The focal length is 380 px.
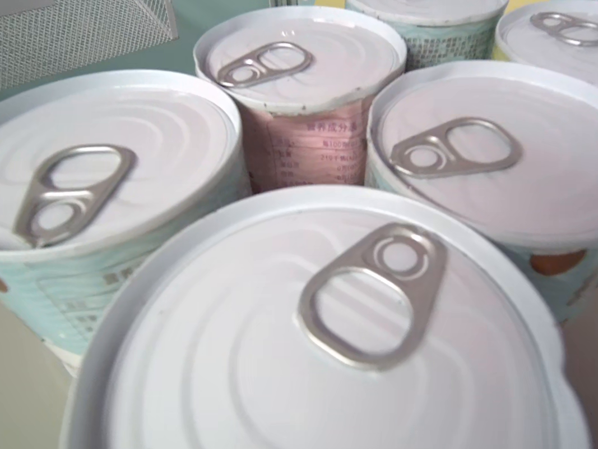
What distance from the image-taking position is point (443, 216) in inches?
2.98

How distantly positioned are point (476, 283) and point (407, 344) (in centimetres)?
1.8

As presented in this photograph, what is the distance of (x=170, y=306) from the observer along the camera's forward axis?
0.07 metres

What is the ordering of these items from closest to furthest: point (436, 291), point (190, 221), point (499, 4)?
point (436, 291), point (190, 221), point (499, 4)

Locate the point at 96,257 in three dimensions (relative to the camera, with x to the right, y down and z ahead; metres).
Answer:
(-0.041, 0.007, 0.081)

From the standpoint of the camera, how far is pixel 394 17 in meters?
0.15

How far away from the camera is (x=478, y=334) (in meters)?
0.06

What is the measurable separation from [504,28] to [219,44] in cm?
11.0

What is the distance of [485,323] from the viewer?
5.9cm

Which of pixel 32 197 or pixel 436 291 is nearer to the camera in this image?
pixel 436 291

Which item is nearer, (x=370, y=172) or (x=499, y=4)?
(x=370, y=172)

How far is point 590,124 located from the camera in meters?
0.10

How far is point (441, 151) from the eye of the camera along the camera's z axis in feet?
0.31

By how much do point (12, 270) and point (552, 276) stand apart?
0.11m

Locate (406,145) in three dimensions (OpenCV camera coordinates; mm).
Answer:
(28, -19, 96)

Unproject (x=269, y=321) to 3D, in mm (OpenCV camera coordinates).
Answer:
(-5, 16, 65)

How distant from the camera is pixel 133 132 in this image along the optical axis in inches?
4.29

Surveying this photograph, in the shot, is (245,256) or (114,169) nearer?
(245,256)

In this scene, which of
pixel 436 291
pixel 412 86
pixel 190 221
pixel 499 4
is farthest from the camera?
pixel 499 4

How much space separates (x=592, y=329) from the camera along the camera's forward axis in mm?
120

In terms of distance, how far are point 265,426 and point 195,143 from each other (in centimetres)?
7.2

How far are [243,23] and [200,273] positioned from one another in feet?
0.39

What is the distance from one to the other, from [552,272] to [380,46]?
0.320 ft
